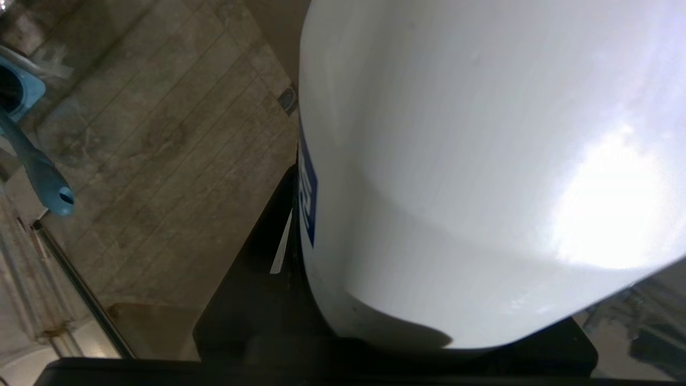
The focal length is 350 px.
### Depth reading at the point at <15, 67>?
Approx. 21.3 inches.

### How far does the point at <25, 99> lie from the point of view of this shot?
Approx. 21.5 inches.

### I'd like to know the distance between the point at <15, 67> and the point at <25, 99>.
Approx. 2.0 inches.

